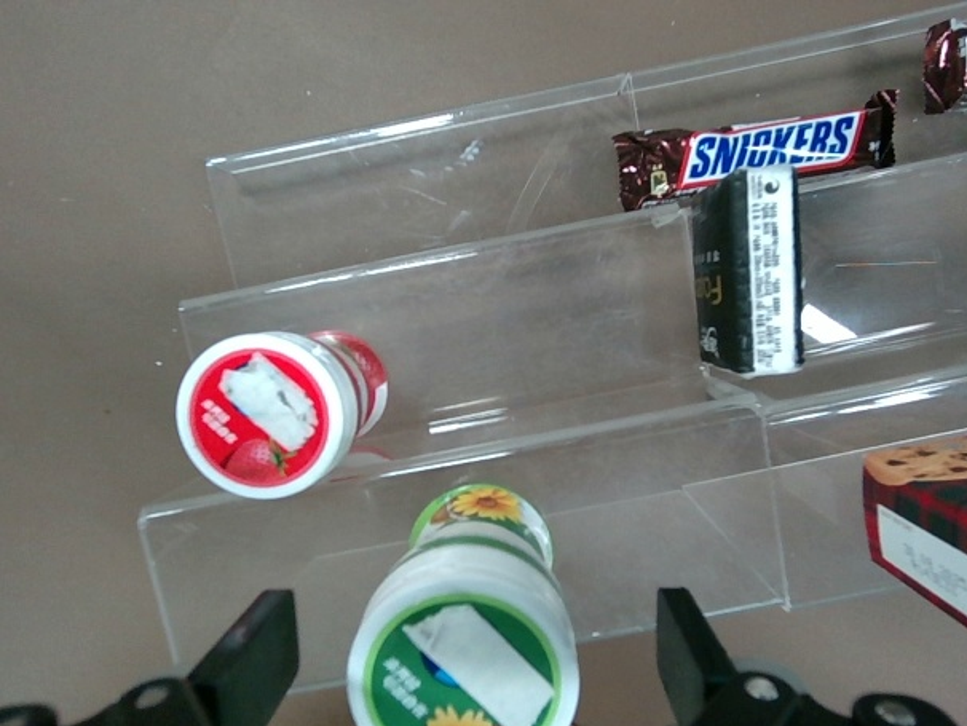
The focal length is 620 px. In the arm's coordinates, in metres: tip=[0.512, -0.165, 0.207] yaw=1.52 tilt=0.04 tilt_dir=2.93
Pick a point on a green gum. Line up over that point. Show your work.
Green gum: pixel (461, 670)
Going straight down, the gripper lands at: (479, 595)
Gap right in the picture ~ -0.003 m
Gap up in the picture ~ -0.011 m
Picture right, in the arm's axes = (cos(yaw), sin(yaw)) = (cos(1.52), sin(1.52)) = (0.051, 0.999)
Picture up, in the arm's axes = (-sin(yaw), cos(yaw)) = (-0.999, 0.051)
Move = gap right * picture right + gap up * picture up = -0.003 * (0.051, 0.999) + (-0.011) * (-0.999, 0.051) = (0.011, -0.004) m
New position = tip + move = (0.512, -0.165) + (0.011, -0.004) = (0.523, -0.169) m
Distance to move = sqrt(0.011**2 + (-0.004)**2) = 0.012 m
Lined up before moving (within 0.02 m)? 0.012 < 0.02, so yes
